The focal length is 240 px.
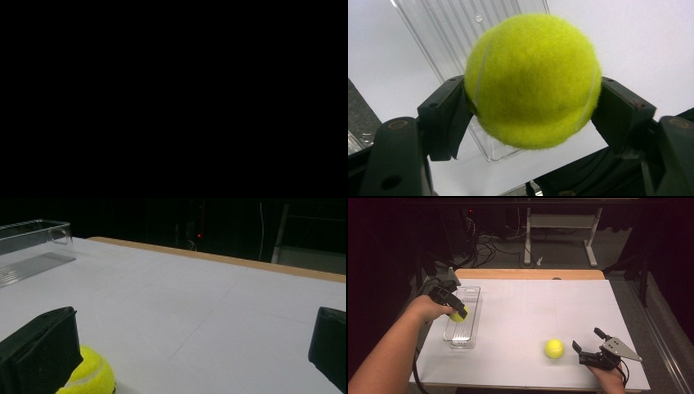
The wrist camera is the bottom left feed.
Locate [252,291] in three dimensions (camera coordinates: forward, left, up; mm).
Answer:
(361, -121, 6)

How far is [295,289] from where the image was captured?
0.365m

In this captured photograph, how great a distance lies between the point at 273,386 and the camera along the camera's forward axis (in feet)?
0.658

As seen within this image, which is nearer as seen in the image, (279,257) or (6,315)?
(6,315)

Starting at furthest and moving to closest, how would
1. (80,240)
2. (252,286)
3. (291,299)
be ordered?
(80,240) > (252,286) > (291,299)

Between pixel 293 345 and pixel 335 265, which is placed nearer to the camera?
pixel 293 345

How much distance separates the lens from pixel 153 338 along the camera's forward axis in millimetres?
259

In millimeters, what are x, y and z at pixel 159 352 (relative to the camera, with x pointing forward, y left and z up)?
(239, 13, -58)

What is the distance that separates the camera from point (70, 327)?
7.9 cm

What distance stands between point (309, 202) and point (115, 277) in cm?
97.3

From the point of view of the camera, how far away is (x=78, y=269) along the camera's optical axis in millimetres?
440

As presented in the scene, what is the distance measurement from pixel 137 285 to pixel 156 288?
1.34 inches

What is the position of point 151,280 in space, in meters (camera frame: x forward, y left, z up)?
(0.396, 0.036, 0.025)

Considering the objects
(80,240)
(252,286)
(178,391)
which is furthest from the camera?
(80,240)

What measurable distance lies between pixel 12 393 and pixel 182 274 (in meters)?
0.375

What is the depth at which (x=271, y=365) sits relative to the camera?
0.223 m

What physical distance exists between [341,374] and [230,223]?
5.750 feet

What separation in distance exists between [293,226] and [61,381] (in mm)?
1676

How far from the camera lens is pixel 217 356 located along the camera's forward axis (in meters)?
0.234

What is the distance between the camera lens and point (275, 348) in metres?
0.244

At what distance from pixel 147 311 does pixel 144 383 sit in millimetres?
122

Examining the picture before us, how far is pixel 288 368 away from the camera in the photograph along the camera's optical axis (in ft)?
0.718

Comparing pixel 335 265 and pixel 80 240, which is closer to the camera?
pixel 80 240
